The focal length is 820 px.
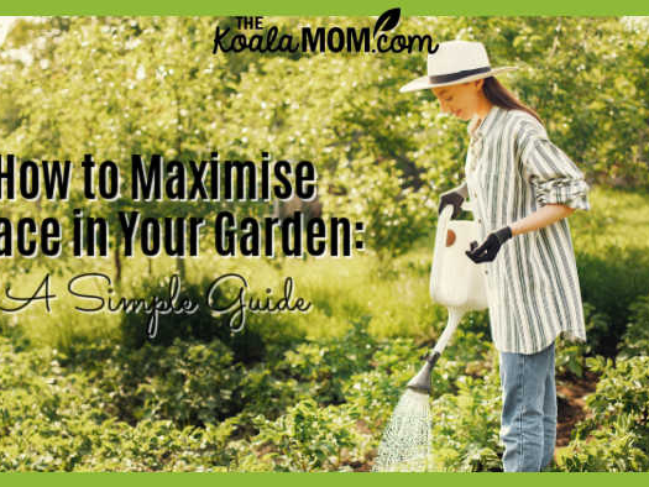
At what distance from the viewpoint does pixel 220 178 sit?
205 inches

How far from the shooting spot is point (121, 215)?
5.11 meters

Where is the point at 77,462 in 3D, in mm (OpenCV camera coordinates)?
(-1132, 1005, 3758)

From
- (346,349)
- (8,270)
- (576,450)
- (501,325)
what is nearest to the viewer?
(501,325)

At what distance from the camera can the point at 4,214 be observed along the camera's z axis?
549 cm

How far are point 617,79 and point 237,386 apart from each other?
3.37m

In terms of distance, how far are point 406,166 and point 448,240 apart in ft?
10.7

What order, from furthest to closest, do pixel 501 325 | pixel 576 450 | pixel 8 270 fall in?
pixel 8 270 > pixel 576 450 > pixel 501 325

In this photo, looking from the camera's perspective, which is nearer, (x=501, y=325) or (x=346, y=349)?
(x=501, y=325)

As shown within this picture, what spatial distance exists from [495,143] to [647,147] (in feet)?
10.7

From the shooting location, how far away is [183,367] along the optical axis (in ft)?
15.4

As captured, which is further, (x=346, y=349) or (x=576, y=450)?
(x=346, y=349)

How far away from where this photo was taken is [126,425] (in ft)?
12.3

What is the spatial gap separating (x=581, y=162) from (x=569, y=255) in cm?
269

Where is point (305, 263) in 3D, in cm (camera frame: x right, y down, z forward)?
(-13, 15, 588)

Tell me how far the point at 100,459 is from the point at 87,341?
173 cm

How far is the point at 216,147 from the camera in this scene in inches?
207

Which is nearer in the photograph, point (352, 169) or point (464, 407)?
point (464, 407)

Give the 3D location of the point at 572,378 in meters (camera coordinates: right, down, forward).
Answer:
(1.40, 0.77, 4.63)

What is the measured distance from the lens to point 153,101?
529 cm

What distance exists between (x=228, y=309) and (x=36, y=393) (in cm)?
134

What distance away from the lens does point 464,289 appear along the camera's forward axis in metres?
3.18

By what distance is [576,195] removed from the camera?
274cm
